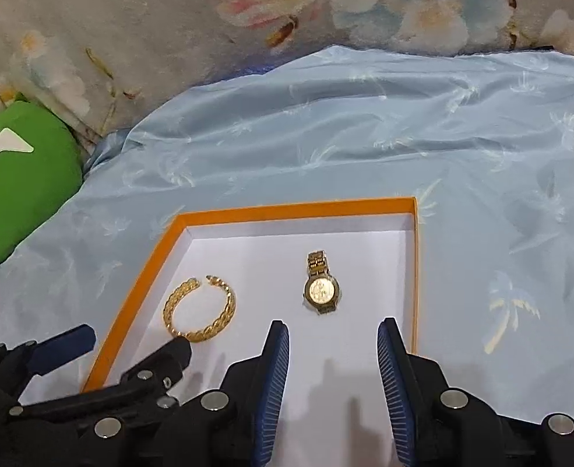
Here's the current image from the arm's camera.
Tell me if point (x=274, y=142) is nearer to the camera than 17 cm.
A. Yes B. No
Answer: B
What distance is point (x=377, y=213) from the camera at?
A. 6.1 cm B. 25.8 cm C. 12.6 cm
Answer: B
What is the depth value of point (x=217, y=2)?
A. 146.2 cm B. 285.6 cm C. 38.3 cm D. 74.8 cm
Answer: C
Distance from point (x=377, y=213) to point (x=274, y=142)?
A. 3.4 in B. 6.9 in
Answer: B
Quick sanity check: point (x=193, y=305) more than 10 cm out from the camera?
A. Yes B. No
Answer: A
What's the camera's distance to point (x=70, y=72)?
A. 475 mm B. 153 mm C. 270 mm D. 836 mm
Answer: A
